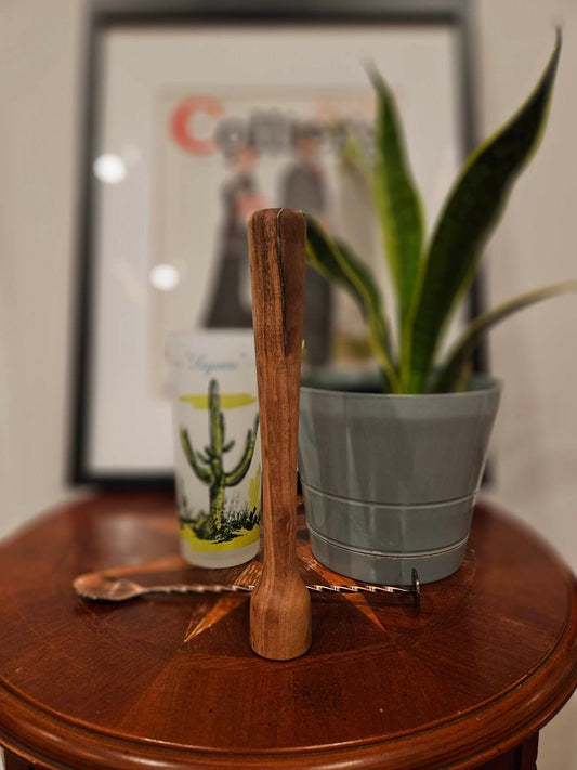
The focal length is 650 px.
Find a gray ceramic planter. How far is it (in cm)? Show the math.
Position in the image: (392, 478)
Edge pixels: (333, 569), (479, 378)
Size in the image = sqrt((479 - 333)**2 + (569 - 378)**2) = 240 px
Actual size ~ 13.4 cm
Depth = focal length * actual size / size in the image = 650 * 13.4 / 240 = 36.3 cm
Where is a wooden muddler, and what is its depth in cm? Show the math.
Position in the image: (277, 427)
Edge pixels: (277, 209), (280, 657)
Size in the image = sqrt((280 - 277)**2 + (657 - 209)**2) = 448 px
Actual size ~ 22.3 cm
Depth = focal length * actual size / size in the image = 650 * 22.3 / 448 = 32.4 cm
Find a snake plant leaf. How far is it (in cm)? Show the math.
Position in the image: (472, 225)
Edge pixels: (404, 388), (560, 34)
Size in the image = sqrt((560 - 404)**2 + (388 - 34)**2) = 387 px
Actual size ~ 25.1 cm
Depth = focal length * actual size / size in the image = 650 * 25.1 / 387 = 42.2 cm
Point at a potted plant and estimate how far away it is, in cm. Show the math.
Position in the image: (420, 401)
Edge pixels: (368, 578), (559, 37)
Size in the image = sqrt((559 - 368)**2 + (578 - 37)**2) = 574 px
Actual size ~ 32.8 cm
Depth = focal length * actual size / size in the image = 650 * 32.8 / 574 = 37.1 cm
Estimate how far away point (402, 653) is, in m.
0.347
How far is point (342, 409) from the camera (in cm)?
36.6
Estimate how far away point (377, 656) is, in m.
0.344
